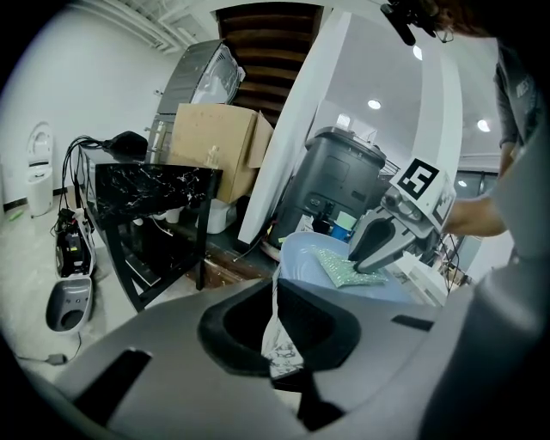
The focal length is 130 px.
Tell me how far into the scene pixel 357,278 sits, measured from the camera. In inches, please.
Roughly 6.8 in
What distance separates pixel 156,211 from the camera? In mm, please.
Roughly 315 mm
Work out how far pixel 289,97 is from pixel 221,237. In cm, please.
Roughly 111.3 cm
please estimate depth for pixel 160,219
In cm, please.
Roughly 84.9 cm
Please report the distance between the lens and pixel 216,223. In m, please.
Roughly 1.023 m
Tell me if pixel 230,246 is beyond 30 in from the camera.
Yes
